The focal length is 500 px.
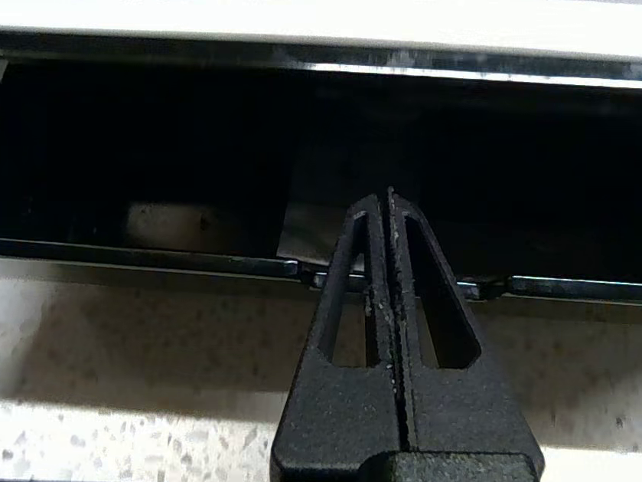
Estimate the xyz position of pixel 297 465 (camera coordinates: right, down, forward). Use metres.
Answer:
(-0.003, 0.031, 0.069)

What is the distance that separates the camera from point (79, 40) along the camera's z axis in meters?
0.11

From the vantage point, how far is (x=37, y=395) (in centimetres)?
15.5

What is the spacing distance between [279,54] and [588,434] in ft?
0.46

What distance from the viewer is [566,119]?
0.11m

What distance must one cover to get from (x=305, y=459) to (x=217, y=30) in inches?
3.44

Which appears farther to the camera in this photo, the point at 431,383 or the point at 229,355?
the point at 229,355

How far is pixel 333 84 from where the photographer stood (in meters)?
0.10

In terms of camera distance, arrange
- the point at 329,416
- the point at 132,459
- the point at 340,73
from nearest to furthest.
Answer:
1. the point at 329,416
2. the point at 340,73
3. the point at 132,459

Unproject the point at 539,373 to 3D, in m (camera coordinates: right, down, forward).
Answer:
(0.068, 0.041, 0.152)

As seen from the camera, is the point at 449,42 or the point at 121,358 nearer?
the point at 449,42

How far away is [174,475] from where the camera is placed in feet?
0.48

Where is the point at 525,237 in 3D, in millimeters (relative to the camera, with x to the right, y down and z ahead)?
(67, -1, 161)

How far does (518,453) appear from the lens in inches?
2.77

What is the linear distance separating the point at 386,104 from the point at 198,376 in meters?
0.10

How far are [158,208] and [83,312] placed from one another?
41mm

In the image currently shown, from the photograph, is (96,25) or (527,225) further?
(527,225)

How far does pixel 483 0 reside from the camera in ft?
0.35

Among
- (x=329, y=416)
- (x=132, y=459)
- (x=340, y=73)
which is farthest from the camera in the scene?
(x=132, y=459)

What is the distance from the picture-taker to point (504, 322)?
0.16 metres

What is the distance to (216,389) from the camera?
15.4 centimetres

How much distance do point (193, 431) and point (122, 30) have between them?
111 millimetres
